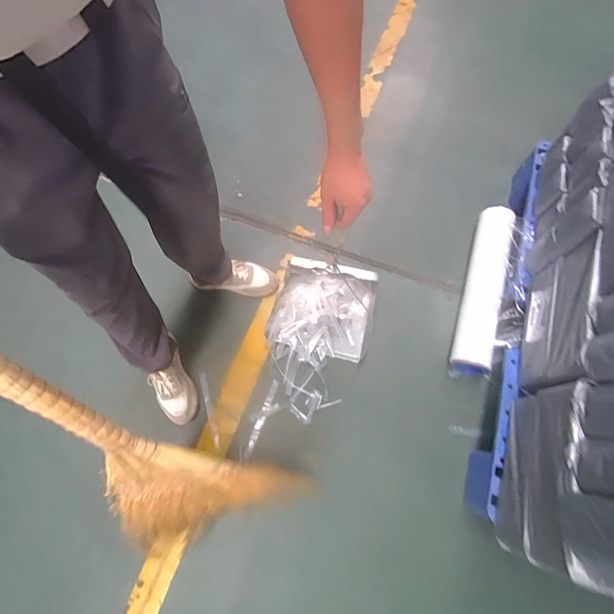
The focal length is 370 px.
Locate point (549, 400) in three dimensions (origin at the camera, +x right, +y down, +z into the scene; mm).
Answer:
(475, 184, 718)

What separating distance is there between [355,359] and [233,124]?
0.886 meters

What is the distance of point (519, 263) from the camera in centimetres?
99.8

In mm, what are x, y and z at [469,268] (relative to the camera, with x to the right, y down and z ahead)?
(500, -120, 1127)

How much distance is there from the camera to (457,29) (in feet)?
5.543

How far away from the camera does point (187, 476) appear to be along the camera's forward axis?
735 mm

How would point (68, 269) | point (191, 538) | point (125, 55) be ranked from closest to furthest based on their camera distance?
point (125, 55)
point (68, 269)
point (191, 538)

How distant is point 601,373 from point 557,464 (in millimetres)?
176

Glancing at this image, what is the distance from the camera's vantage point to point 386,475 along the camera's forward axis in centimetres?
101.0

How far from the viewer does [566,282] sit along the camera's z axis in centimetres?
80.0

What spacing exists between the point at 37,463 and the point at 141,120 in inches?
55.19

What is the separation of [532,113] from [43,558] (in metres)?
2.280

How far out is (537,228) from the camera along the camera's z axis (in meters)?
0.973

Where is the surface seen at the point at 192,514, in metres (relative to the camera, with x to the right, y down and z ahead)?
(-0.259, 0.467, 0.824)

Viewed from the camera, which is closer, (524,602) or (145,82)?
(145,82)

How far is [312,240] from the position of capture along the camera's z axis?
1170 millimetres

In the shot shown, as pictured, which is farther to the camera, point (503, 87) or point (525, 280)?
point (503, 87)

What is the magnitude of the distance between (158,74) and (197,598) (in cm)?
113.4

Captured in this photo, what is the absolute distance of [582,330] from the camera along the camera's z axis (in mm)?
703

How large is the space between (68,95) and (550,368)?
3.067ft

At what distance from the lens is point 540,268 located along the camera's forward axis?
916 mm

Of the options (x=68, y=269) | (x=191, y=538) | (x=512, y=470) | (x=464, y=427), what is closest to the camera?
(x=68, y=269)

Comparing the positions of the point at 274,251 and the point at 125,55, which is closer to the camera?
the point at 125,55
